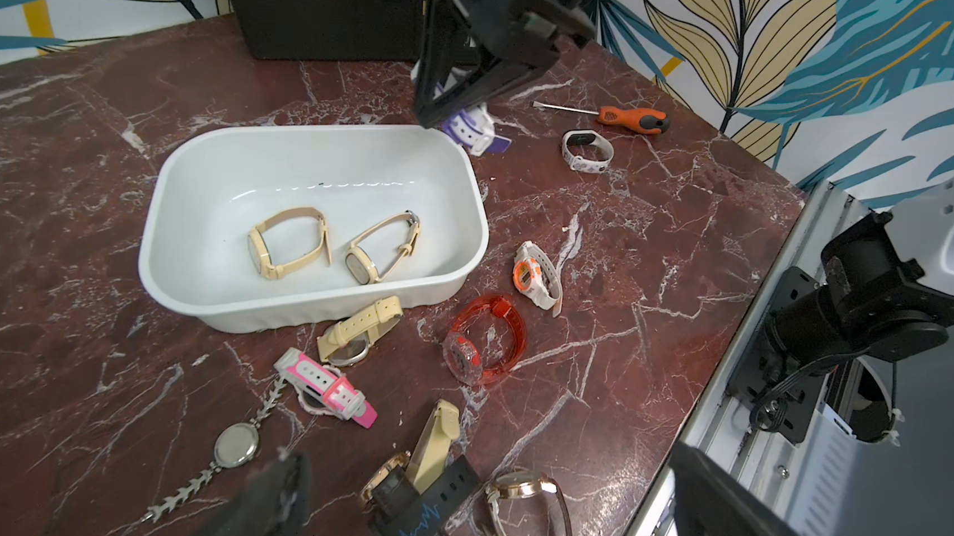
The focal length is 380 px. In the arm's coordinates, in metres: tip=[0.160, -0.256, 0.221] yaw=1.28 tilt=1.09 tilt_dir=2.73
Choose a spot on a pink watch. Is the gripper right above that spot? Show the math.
Pink watch: at (317, 380)
Where the gripper would land: (430, 501)
Offset right in the picture ≈ -0.083 m
Offset up in the picture ≈ 0.067 m
Picture right, in the arm's axes = (cos(yaw), sin(yaw)) = (cos(1.28), sin(1.28)) = (0.287, 0.958)
Picture up, in the arm's axes = (-sin(yaw), cos(yaw)) = (-0.958, 0.287)
Move = offset right * picture right + offset up * picture up = -0.083 * (0.287, 0.958) + 0.067 * (-0.958, 0.287) = (-0.088, -0.060) m
Goal = tip + move = (0.160, -0.256) + (-0.088, -0.060) = (0.072, -0.316) m
Length of the move = sqrt((-0.088)^2 + (-0.060)^2) = 0.107 m
Lined up (within 0.02 m)? 0.107 >= 0.02, so no
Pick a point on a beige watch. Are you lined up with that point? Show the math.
Beige watch: at (268, 270)
Where the gripper would land: (430, 501)
Offset right in the picture ≈ -0.144 m
Offset up in the picture ≈ 0.153 m
Picture right, in the arm's axes = (cos(yaw), sin(yaw)) = (cos(1.28), sin(1.28)) = (0.287, 0.958)
Picture up, in the arm's axes = (-sin(yaw), cos(yaw)) = (-0.958, 0.287)
Move = offset right * picture right + offset up * picture up = -0.144 * (0.287, 0.958) + 0.153 * (-0.958, 0.287) = (-0.188, -0.094) m
Goal = tip + move = (0.160, -0.256) + (-0.188, -0.094) = (-0.028, -0.350) m
Length of the move = sqrt((-0.188)^2 + (-0.094)^2) = 0.210 m
Lined up (within 0.02 m)? 0.210 >= 0.02, so no
